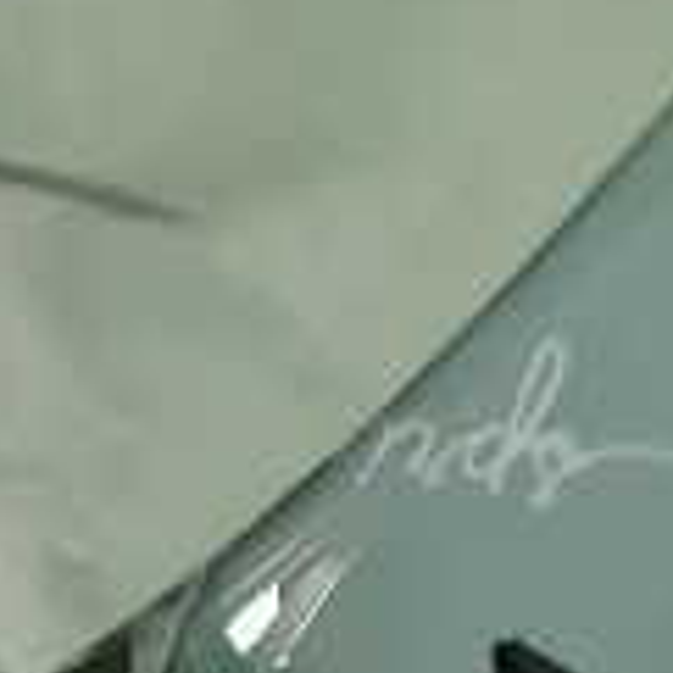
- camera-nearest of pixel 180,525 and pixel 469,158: Pixel 469,158.
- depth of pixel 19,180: 35.1cm.
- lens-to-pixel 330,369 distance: 32.8cm.
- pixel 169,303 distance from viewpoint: 34.2cm.
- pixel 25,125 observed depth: 34.5cm.
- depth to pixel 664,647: 31.0cm.
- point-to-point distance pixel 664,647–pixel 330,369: 10.8cm.
